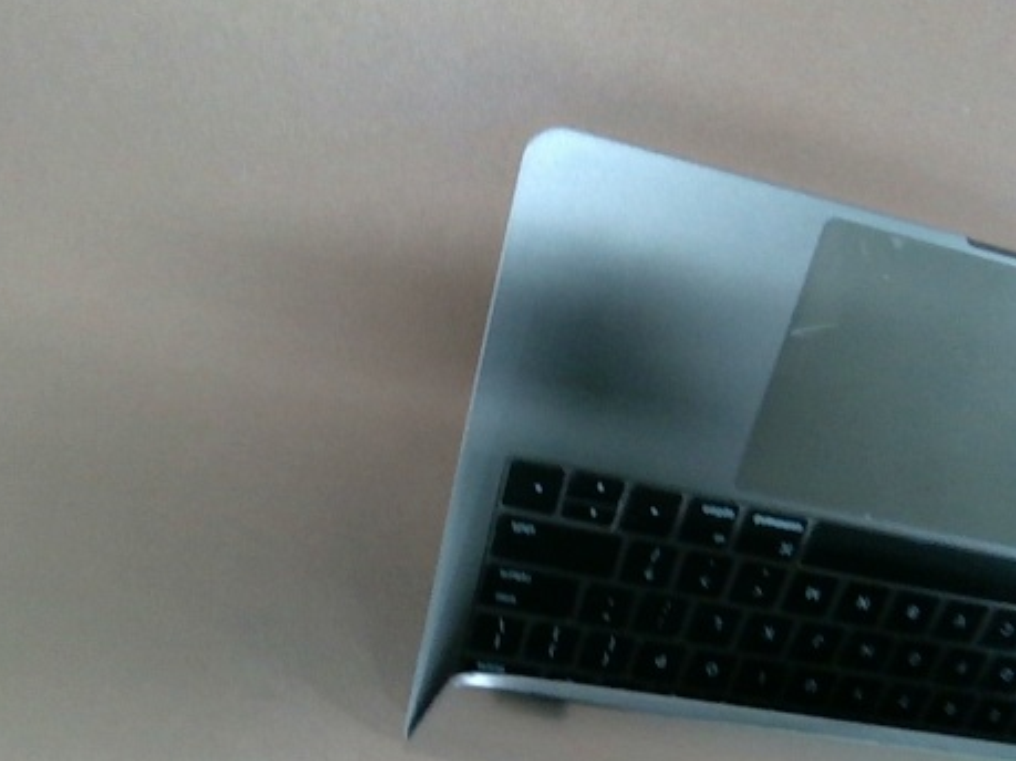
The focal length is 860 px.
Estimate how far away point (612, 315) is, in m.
0.244
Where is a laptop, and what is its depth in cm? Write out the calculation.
Location: (815, 465)
Opposite edges: (825, 733), (927, 227)
Size in pixels = sqrt((927 - 825)**2 + (733 - 227)**2) = 516 px
Real size ~ 17.4 cm
Depth = focal length * real size / size in pixels = 860 * 17.4 / 516 = 29.0 cm
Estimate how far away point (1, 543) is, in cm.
26.8
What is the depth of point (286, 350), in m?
0.248
